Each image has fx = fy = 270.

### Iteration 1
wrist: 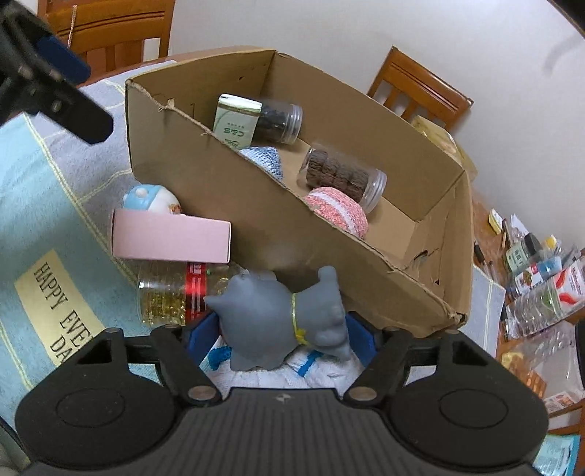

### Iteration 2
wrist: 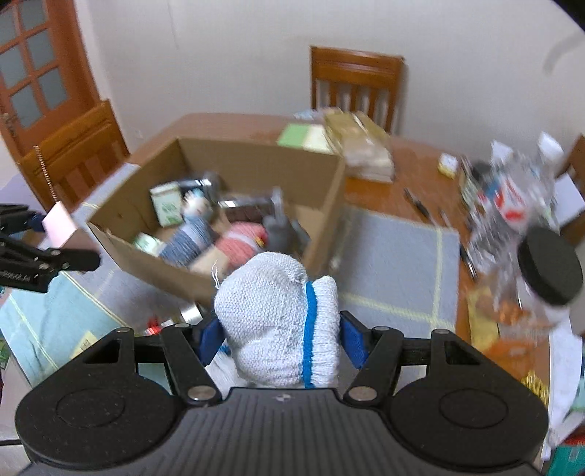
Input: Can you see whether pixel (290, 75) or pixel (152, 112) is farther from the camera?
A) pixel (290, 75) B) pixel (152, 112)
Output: B) pixel (152, 112)
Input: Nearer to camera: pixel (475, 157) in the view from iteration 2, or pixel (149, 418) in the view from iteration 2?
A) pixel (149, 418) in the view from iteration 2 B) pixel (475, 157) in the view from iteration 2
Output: A) pixel (149, 418) in the view from iteration 2
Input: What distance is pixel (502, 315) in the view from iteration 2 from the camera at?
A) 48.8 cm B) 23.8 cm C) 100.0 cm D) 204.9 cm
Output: B) 23.8 cm
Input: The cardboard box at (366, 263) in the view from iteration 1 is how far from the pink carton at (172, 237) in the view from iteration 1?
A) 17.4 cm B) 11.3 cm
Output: B) 11.3 cm
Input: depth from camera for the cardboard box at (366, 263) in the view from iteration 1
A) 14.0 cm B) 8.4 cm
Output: A) 14.0 cm
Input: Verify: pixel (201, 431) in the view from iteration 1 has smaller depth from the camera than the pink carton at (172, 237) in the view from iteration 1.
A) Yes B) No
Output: A) Yes
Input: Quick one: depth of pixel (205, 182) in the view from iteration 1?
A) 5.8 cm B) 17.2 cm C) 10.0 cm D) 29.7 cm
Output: B) 17.2 cm
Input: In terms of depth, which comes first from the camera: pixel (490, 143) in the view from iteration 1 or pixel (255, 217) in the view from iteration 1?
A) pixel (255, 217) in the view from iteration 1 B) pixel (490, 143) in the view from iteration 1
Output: A) pixel (255, 217) in the view from iteration 1
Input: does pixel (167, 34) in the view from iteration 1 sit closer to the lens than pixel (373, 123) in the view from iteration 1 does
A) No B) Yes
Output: A) No
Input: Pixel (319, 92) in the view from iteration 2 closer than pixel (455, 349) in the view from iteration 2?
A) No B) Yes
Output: A) No
